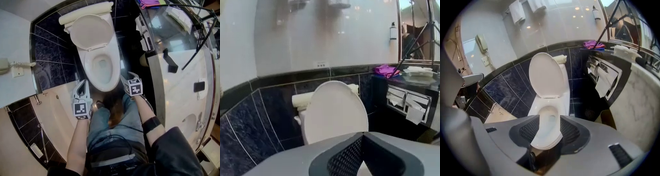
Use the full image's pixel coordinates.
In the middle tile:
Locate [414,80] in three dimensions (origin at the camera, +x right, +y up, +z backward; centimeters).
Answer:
(54.6, 4.5, -47.4)

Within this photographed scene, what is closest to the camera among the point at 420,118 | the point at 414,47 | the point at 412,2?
the point at 420,118

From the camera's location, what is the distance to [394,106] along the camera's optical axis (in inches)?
22.12

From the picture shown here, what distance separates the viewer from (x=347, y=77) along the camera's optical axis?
0.708 m

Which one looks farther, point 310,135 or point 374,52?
point 374,52

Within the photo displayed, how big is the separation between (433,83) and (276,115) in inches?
40.29

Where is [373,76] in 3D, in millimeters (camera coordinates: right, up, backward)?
(354, 99, -737)

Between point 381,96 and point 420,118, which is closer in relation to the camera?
point 420,118

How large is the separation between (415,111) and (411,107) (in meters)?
0.036

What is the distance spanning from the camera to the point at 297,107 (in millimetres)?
593

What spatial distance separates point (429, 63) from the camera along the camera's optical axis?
1.920 feet

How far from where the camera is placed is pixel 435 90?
0.280 m

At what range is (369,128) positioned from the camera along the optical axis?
2.963 ft

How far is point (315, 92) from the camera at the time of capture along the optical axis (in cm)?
48.2

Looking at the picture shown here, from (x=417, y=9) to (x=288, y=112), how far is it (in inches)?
67.64

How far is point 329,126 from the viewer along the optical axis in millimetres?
504

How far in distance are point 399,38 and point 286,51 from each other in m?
0.982

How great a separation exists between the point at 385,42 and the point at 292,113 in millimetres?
939

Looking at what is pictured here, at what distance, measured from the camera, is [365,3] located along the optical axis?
58.0 cm

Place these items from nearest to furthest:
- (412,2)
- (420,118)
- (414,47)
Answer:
(420,118), (414,47), (412,2)

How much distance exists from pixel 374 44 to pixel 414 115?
2.026ft

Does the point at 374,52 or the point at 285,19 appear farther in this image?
the point at 374,52

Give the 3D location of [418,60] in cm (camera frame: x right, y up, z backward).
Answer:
(84.2, 27.3, -67.0)
